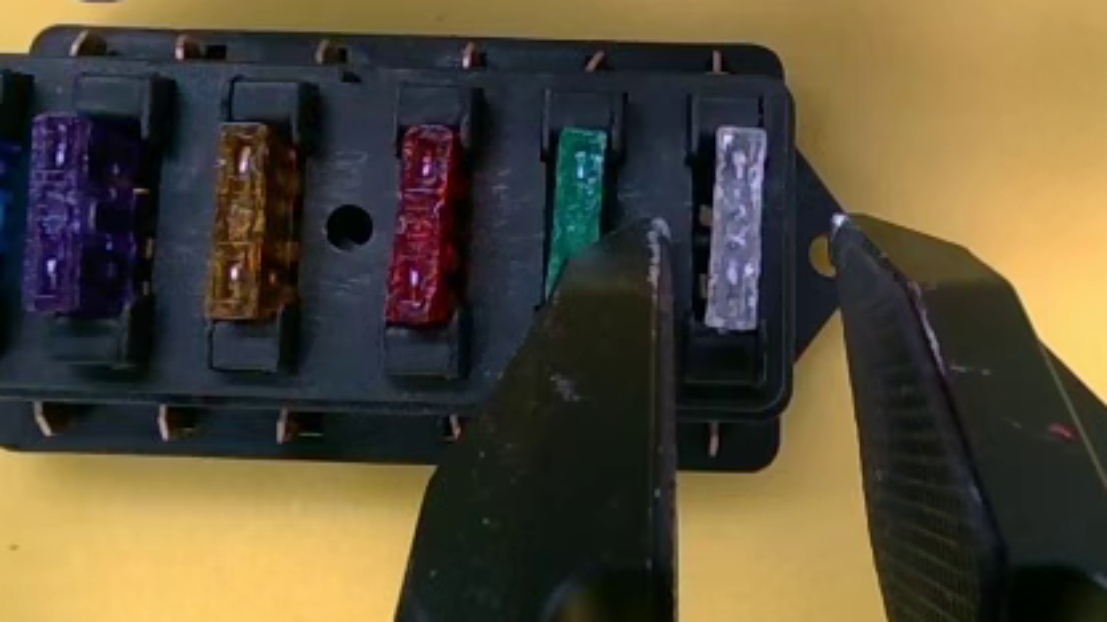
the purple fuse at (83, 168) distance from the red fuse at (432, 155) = 4 cm
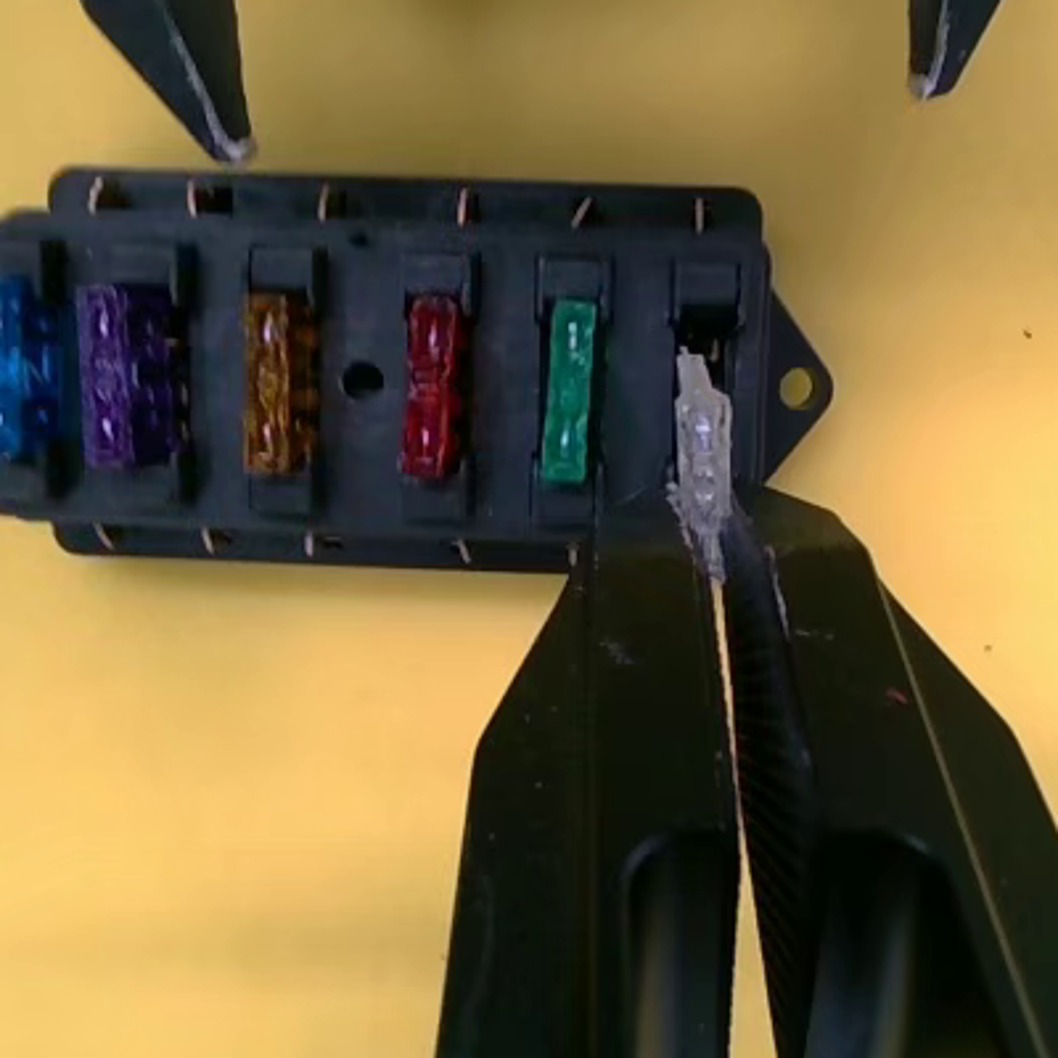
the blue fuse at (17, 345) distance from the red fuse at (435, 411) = 5 cm
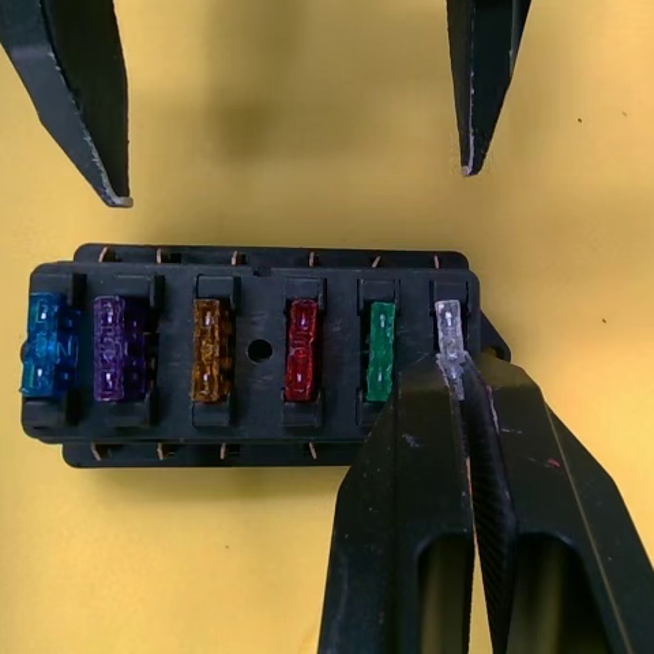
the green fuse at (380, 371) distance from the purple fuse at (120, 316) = 5 cm
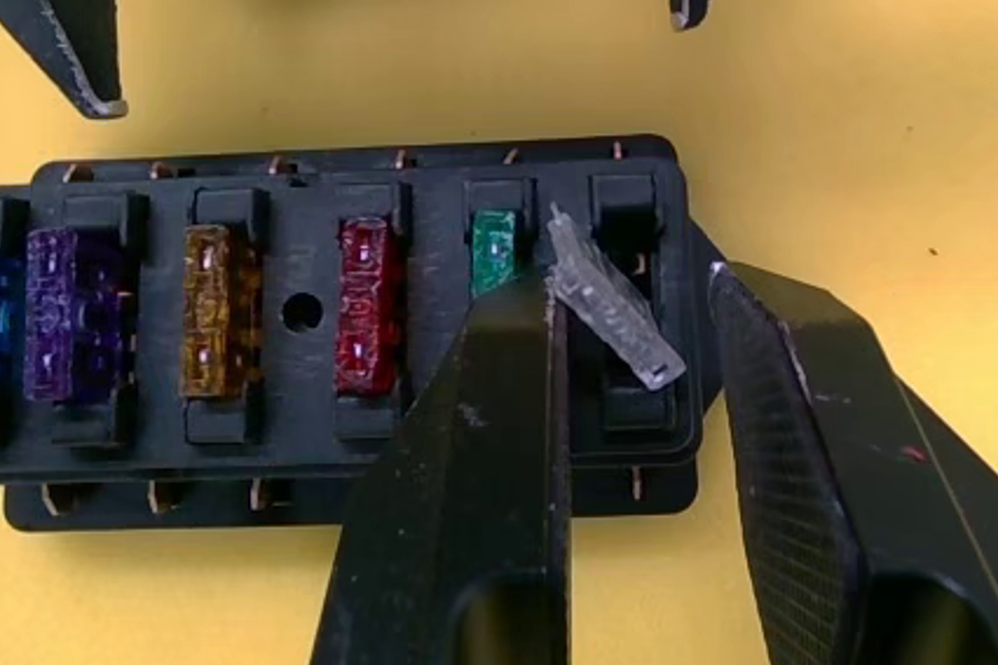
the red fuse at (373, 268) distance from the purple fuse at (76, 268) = 4 cm
